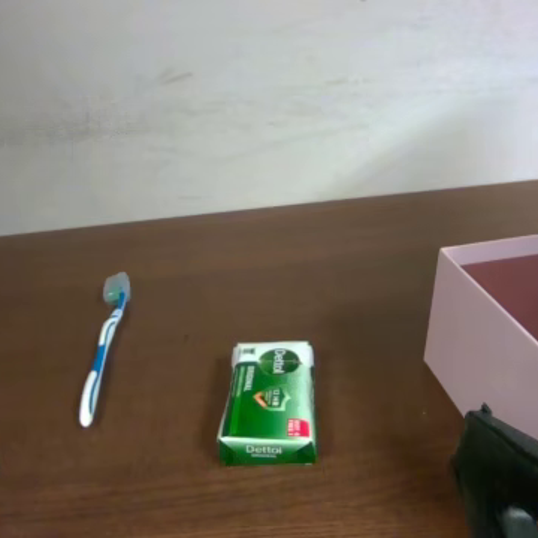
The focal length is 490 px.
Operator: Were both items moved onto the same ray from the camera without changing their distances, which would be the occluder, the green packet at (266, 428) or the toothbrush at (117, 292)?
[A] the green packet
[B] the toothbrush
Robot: A
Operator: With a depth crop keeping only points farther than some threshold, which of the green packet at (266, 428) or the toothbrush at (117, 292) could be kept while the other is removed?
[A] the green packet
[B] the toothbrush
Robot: B
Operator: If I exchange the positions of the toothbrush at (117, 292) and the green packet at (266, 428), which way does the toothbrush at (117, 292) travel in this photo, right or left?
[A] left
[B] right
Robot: B
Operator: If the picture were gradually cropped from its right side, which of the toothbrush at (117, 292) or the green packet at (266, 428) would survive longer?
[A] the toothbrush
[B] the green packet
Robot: A
